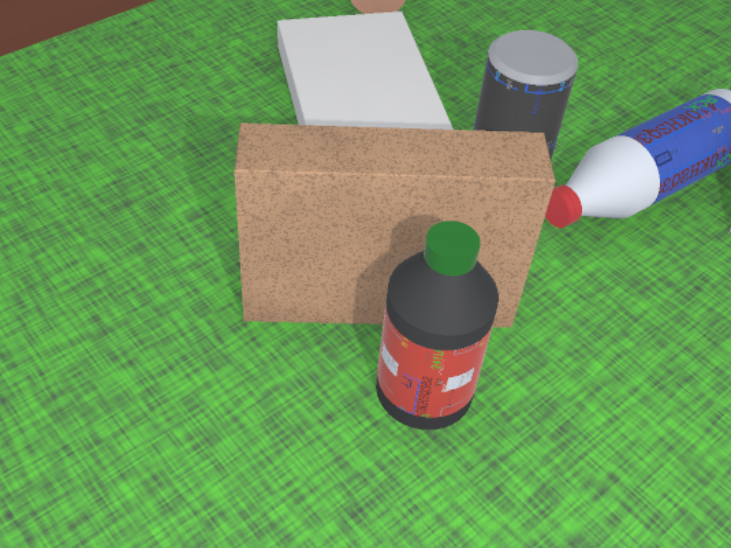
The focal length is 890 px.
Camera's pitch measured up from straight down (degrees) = 42
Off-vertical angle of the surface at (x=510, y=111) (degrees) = 0
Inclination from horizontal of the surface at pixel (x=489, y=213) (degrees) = 90
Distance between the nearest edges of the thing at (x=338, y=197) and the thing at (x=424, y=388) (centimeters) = 2
